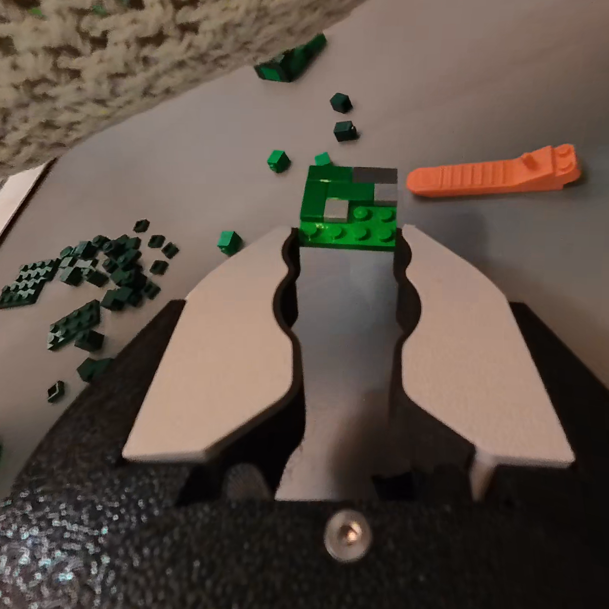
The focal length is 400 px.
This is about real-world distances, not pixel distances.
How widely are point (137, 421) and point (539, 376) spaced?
0.072m

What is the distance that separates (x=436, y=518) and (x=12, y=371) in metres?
0.269

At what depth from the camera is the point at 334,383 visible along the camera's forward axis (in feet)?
0.543

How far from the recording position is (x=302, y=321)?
184 mm

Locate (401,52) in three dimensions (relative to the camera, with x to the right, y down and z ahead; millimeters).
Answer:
(64, -166, 237)

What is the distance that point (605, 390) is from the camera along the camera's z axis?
0.070 metres

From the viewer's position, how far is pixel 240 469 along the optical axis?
6.4cm

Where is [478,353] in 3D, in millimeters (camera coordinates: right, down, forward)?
(36, 9, 79)

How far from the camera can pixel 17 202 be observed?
1.114 ft

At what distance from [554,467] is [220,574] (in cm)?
4.9

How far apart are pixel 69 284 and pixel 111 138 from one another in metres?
0.148

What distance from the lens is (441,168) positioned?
179mm

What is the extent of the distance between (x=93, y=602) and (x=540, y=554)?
51mm

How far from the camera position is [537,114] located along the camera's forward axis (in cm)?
17.5

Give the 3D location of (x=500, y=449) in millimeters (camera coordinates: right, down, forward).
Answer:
(32, 23, 64)

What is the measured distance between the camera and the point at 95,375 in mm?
212

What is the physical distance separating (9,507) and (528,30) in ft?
0.940

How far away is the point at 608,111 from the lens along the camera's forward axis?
0.160 meters
